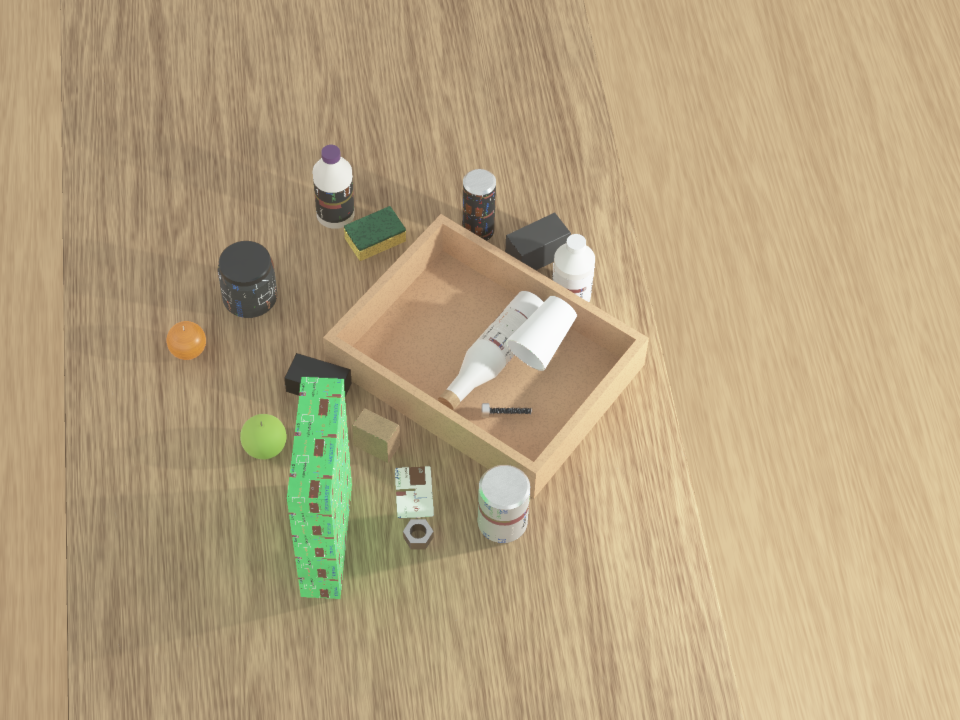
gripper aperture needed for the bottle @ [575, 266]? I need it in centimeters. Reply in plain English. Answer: The true width of the bottle @ [575, 266] is 6 cm.
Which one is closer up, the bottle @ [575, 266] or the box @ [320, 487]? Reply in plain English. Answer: Looking at the bottle @ [575, 266] and the box @ [320, 487], what sits nearer the lens is the box.
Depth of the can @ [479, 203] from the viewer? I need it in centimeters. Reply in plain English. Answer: Looking through the camera, the can @ [479, 203] is about 293 cm away.
